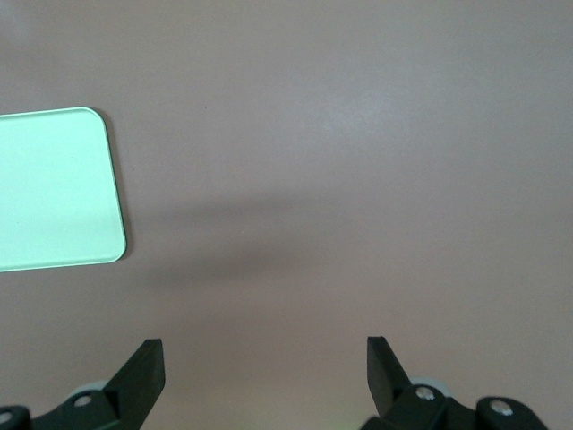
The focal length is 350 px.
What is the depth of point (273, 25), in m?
0.541
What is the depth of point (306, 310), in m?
0.624
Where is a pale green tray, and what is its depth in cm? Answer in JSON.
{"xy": [60, 214], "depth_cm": 60.0}
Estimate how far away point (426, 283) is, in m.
0.608
